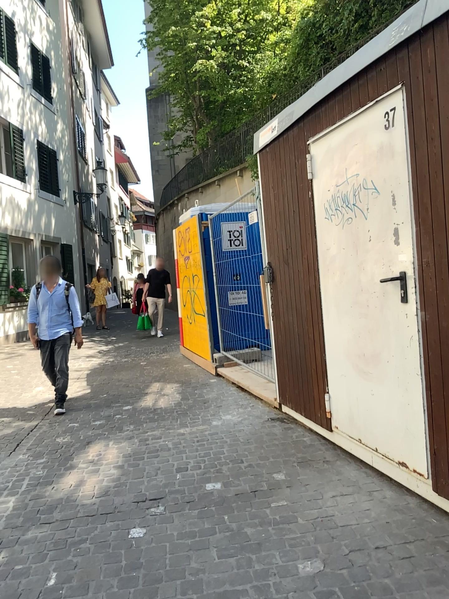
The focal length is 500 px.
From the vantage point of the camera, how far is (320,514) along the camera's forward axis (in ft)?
8.71

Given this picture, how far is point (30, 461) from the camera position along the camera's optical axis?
3.89 metres

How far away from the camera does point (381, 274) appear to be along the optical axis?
2771mm

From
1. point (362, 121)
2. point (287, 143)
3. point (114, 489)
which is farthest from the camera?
point (287, 143)

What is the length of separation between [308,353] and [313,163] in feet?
4.54

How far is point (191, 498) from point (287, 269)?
1.80 metres

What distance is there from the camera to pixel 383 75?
258 centimetres

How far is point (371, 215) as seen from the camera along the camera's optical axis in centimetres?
280

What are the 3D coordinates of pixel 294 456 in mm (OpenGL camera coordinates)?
(483, -1106, -3502)

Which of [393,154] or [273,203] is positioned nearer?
[393,154]

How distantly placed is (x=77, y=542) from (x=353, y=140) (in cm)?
267

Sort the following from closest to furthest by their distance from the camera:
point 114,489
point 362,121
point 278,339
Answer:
point 362,121 → point 114,489 → point 278,339

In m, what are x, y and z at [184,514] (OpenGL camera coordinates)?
(-0.23, -1.20, -2.78)

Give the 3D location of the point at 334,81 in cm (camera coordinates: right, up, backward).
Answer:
(66, 130, -303)

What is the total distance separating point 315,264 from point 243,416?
169 cm

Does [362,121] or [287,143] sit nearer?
[362,121]

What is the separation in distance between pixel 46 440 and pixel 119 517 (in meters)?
1.81

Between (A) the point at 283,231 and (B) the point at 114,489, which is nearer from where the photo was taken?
(B) the point at 114,489

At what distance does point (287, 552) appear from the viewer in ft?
7.67

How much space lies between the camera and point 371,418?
303 cm

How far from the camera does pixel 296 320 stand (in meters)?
3.83

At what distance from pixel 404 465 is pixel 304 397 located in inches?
48.8

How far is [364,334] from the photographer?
3000 millimetres
